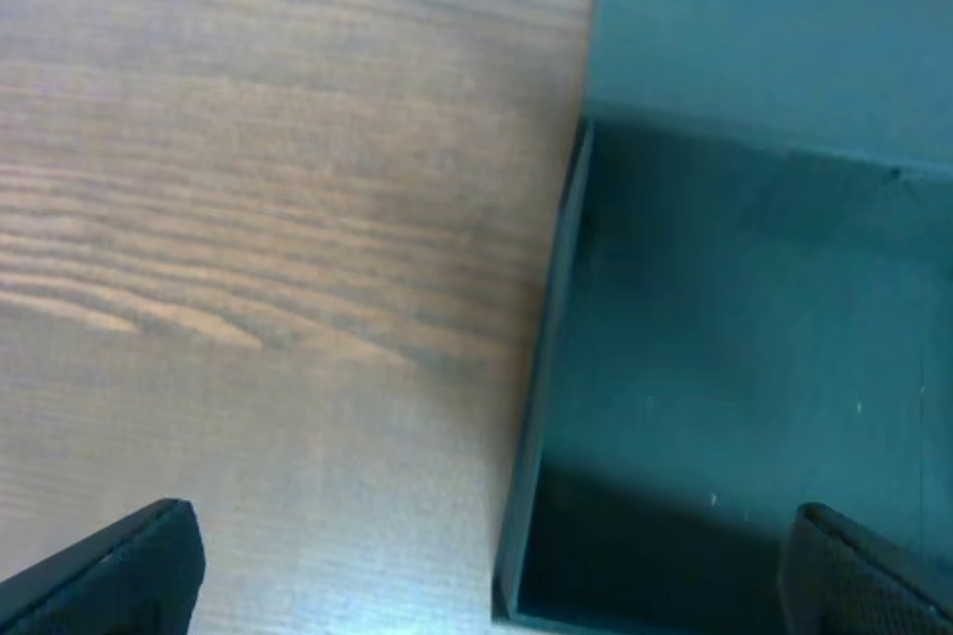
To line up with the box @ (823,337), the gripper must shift right.
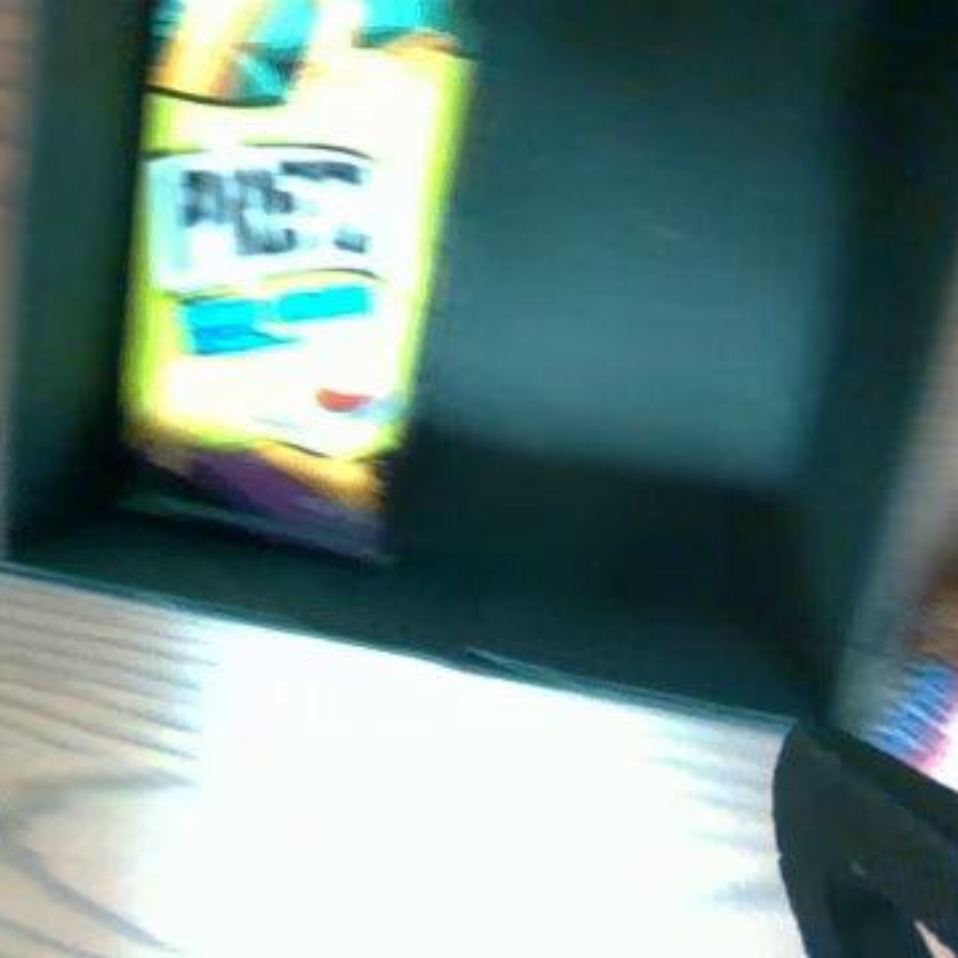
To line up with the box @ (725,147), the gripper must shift right.
